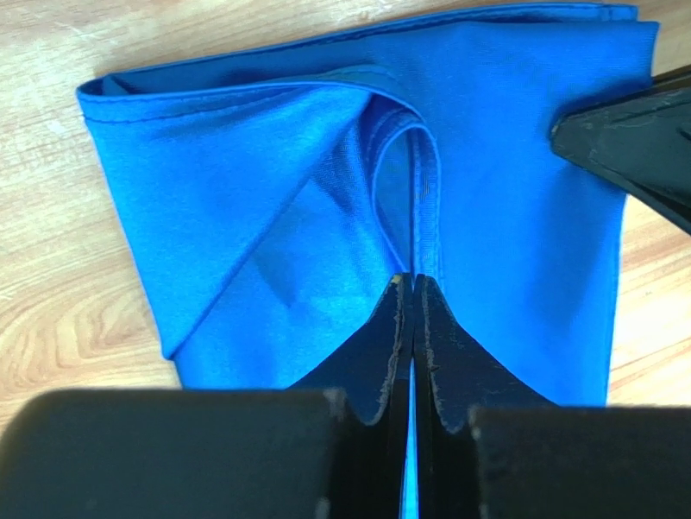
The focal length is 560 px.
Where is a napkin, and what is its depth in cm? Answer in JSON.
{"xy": [246, 201], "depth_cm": 15.1}
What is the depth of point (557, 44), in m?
0.161
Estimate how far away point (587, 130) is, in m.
0.156
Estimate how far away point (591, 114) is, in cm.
15.5
